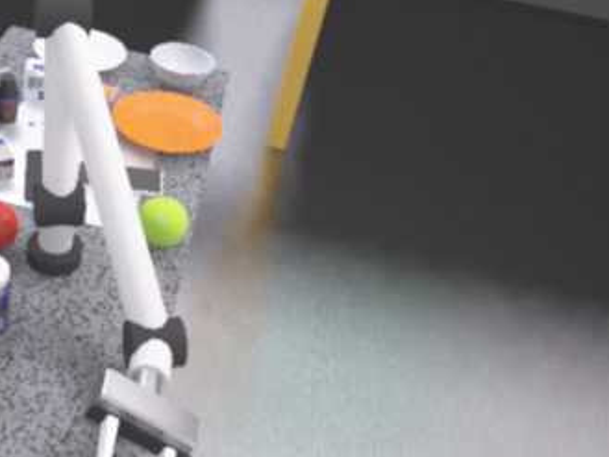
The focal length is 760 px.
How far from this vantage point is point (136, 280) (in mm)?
976

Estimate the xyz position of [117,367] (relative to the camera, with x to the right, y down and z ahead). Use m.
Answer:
(-0.251, 0.190, 1.028)

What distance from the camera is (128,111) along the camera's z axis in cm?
150.7

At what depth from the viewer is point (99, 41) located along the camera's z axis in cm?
171.9

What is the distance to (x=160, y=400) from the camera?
0.89 m

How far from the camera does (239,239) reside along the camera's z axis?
233.5 cm

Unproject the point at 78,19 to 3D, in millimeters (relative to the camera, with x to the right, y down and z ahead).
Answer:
(-298, -281, 977)

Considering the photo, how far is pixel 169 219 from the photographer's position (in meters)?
1.19

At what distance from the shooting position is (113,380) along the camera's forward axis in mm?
862

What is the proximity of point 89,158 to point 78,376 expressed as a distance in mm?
291

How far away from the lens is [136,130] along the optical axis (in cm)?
147.6

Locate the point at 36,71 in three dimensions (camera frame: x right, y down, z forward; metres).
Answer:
(-0.531, -0.314, 1.451)

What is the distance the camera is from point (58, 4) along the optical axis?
0.96 m
